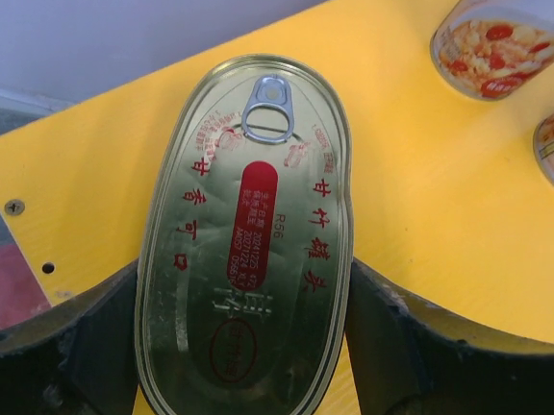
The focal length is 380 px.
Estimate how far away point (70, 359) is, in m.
0.078
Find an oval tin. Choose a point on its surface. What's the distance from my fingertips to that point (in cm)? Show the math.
Where the fingertips would meet: at (246, 262), depth ≈ 14.9 cm
Oval tin: at (247, 252), depth ≈ 13.4 cm
Forward = object depth − fingertip depth = 13.4 − 14.9 = -1.5 cm
Right of the fingertips ≈ 0.1 cm
Down from the fingertips ≈ -0.5 cm
Straight-line distance = √(forward² + right² + down²) = √((-1.5)² + 0.1² + (-0.5)²) = 1.6 cm
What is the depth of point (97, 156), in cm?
17.8
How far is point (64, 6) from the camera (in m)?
0.396
